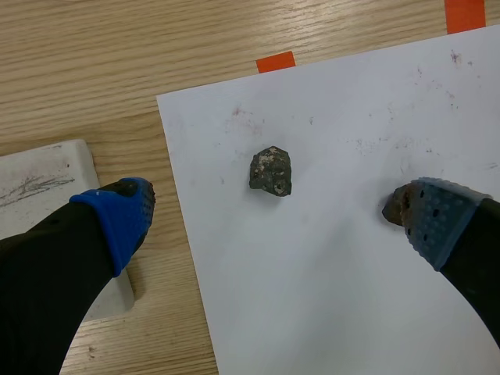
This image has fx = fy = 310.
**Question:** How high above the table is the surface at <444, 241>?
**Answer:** approximately 8.5 centimetres

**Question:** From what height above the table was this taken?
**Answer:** approximately 17.3 centimetres

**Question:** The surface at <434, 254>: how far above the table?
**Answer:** approximately 8.1 centimetres

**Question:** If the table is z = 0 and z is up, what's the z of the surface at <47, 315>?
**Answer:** approximately 11.0 centimetres

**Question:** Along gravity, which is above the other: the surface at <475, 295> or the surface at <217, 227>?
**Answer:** the surface at <475, 295>

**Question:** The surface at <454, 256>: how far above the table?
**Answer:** approximately 8.8 centimetres

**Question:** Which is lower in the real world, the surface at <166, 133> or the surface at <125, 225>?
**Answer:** the surface at <166, 133>

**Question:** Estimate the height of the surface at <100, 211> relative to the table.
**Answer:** approximately 9.0 centimetres

